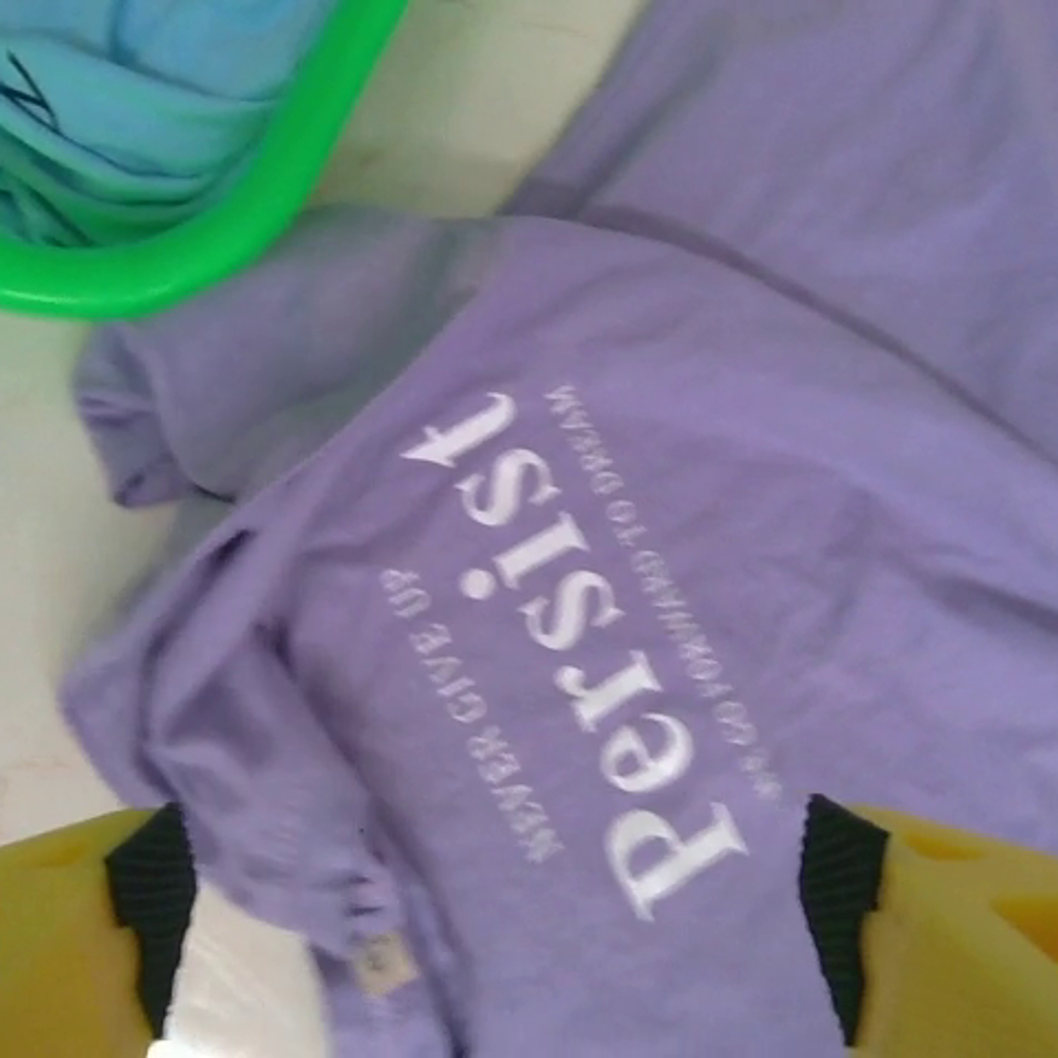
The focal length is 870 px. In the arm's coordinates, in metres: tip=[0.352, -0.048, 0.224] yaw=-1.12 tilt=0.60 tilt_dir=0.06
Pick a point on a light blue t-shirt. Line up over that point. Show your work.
Light blue t-shirt: at (106, 89)
Where the gripper would land: (340, 695)
Offset right in the picture ≈ -0.069 m
Offset up in the picture ≈ 0.174 m
Picture right, in the arm's axes = (cos(yaw), sin(yaw)) = (cos(-1.12), sin(-1.12)) = (0.436, -0.900)
Picture up, in the arm's axes = (-sin(yaw), cos(yaw)) = (0.900, 0.436)
Move = offset right × picture right + offset up × picture up = -0.069 × (0.436, -0.900) + 0.174 × (0.900, 0.436) = (0.127, 0.138) m
Target = tip + move = (0.352, -0.048) + (0.127, 0.138) = (0.479, 0.090) m
Distance to move = √(0.127² + 0.138²) = 0.188 m
Already lined up (within 0.02 m)? 0.188 ≥ 0.02, so no
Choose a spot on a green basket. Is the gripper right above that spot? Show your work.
Green basket: at (58, 276)
Where the gripper would land: (340, 695)
Offset right in the picture ≈ -0.072 m
Offset up in the picture ≈ 0.105 m
Picture right, in the arm's axes = (cos(yaw), sin(yaw)) = (cos(-1.12), sin(-1.12)) = (0.436, -0.900)
Picture up, in the arm's axes = (-sin(yaw), cos(yaw)) = (0.900, 0.436)
Move = offset right × picture right + offset up × picture up = -0.072 × (0.436, -0.900) + 0.105 × (0.900, 0.436) = (0.063, 0.111) m
Target = tip + move = (0.352, -0.048) + (0.063, 0.111) = (0.415, 0.063) m
Distance to move = √(0.063² + 0.111²) = 0.128 m
Lined up (within 0.02 m)? 0.128 ≥ 0.02, so no
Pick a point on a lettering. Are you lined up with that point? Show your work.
Lettering: at (666, 856)
Where the gripper would land: (340, 695)
Offset right in the picture ≈ 0.118 m
Offset up in the picture ≈ -0.062 m
Picture right, in the arm's axes = (cos(yaw), sin(yaw)) = (cos(-1.12), sin(-1.12)) = (0.436, -0.900)
Picture up, in the arm's axes = (-sin(yaw), cos(yaw)) = (0.900, 0.436)
Move = offset right × picture right + offset up × picture up = 0.118 × (0.436, -0.900) + (-0.062) × (0.900, 0.436) = (-0.004, -0.133) m
Target = tip + move = (0.352, -0.048) + (-0.004, -0.133) = (0.348, -0.181) m
Distance to move = √((-0.004)² + (-0.133)²) = 0.133 m
Lined up (within 0.02 m)? 0.133 ≥ 0.02, so no
